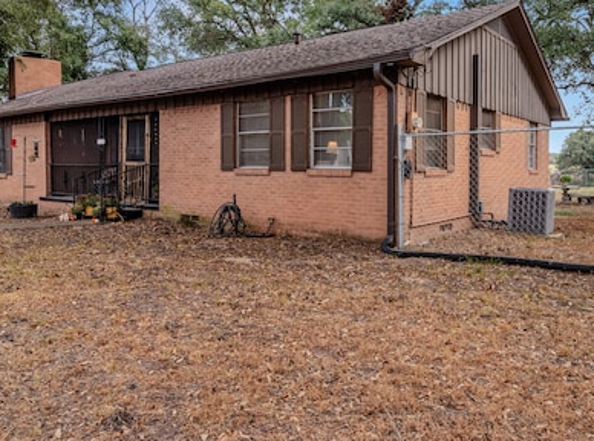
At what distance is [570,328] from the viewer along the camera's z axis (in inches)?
189

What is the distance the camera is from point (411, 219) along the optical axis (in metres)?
8.73

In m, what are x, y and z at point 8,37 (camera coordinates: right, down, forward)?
(-7.41, -4.70, 12.46)

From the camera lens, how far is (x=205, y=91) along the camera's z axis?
10.3 metres

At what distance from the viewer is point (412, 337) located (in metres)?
4.45

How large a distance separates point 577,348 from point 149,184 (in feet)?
32.9

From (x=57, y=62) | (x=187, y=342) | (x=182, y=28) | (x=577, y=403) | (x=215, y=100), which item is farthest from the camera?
(x=182, y=28)

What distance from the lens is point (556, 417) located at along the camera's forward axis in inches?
127

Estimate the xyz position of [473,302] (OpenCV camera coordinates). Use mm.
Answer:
(1745, 800, 5576)

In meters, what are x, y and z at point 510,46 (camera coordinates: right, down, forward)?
(4.94, -4.09, 12.60)

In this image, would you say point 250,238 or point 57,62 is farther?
point 57,62

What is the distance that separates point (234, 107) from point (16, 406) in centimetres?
793

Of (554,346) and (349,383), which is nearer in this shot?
(349,383)

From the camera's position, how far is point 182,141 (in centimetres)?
1116

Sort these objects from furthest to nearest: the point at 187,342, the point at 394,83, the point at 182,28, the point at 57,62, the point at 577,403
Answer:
the point at 182,28
the point at 57,62
the point at 394,83
the point at 187,342
the point at 577,403

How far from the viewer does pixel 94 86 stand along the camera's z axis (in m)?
15.4

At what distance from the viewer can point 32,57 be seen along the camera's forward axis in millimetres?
18788

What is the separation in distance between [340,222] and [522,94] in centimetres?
761

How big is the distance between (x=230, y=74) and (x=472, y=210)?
18.9 feet

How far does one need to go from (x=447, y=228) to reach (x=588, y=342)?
5.77 m

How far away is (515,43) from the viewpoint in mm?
12944

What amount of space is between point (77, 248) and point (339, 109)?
498cm

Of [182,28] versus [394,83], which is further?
[182,28]
